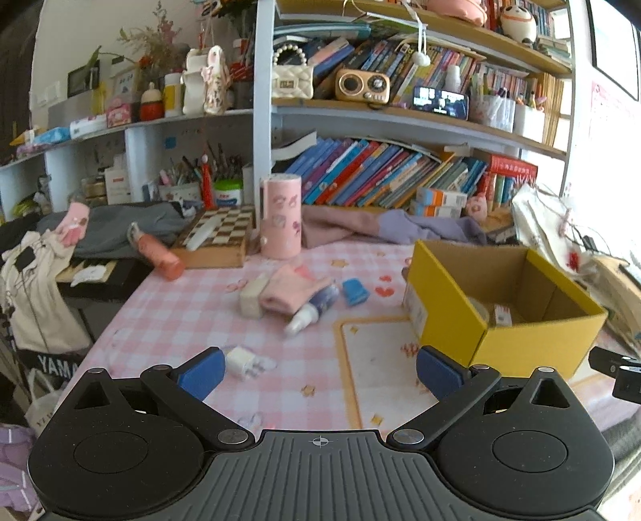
**How far back from the lens is the spot at 284,50? Roughly is fine.**
0.57 meters

**camera to the spot at 246,232 longer than camera to the spot at 277,344?**
Yes

**In this photo, does the spot at 488,110 lie less than 0.29 meters from the point the shot was taken from?**
No

